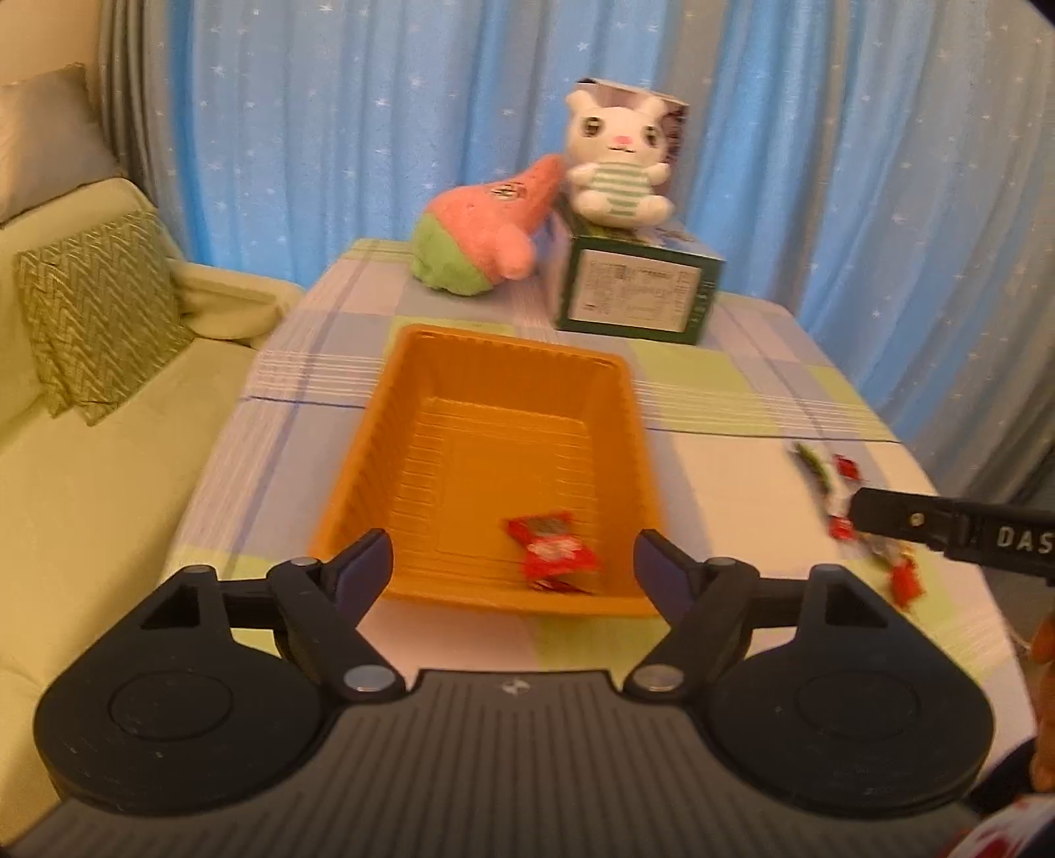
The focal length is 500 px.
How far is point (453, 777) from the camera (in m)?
0.04
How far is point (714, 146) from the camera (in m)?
0.74
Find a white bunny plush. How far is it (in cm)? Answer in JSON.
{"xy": [617, 147], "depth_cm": 51.7}
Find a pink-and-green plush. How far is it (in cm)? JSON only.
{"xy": [470, 242], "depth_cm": 59.3}
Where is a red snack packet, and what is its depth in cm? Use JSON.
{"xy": [558, 561], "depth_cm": 31.2}
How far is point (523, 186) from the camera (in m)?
0.64
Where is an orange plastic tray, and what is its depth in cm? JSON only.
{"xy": [481, 430], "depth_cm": 45.3}
